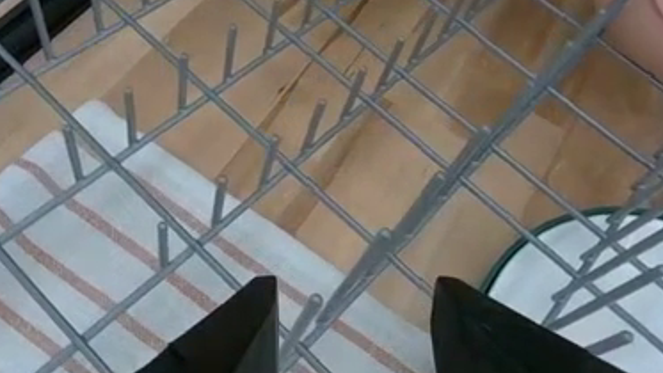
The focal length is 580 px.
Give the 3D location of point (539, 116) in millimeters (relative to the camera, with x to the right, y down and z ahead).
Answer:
(144, -49, 416)

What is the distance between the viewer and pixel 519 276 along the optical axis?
31.9cm

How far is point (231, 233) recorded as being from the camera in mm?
321

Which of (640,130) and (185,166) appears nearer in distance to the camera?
(185,166)

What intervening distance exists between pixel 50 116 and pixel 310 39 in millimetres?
179

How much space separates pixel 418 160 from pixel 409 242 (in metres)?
0.061

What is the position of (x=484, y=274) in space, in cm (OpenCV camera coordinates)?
(8.9, 5.2, 34.6)

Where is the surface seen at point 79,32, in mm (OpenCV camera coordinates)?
(-163, -99, 360)

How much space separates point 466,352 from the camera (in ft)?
0.284

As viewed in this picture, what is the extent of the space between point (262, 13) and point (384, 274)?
0.182 metres

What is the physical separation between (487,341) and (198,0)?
0.369m

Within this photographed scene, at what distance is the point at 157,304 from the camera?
290 millimetres

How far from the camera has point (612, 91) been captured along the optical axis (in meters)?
0.444

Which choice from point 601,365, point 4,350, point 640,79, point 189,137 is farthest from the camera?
point 640,79

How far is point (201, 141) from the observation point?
1.128 ft

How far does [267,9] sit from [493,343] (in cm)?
36.5

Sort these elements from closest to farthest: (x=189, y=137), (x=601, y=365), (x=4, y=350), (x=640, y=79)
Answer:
(x=601, y=365), (x=4, y=350), (x=189, y=137), (x=640, y=79)

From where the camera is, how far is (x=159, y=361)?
69 millimetres

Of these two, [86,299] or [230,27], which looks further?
[230,27]

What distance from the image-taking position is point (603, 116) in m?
0.430

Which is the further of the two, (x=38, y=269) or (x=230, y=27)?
(x=230, y=27)

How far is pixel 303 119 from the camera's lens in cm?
36.9

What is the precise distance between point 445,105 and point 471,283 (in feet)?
0.360
